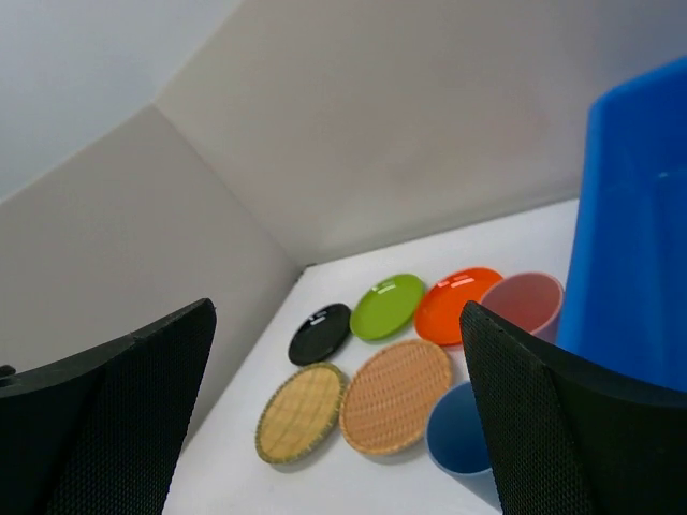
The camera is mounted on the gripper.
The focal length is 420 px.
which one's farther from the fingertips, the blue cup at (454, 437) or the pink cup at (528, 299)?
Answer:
the pink cup
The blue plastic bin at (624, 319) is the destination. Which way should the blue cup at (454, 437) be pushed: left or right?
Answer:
right
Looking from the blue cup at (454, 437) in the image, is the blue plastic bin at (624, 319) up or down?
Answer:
up
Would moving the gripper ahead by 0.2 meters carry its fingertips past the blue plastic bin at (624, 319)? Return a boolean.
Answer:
true
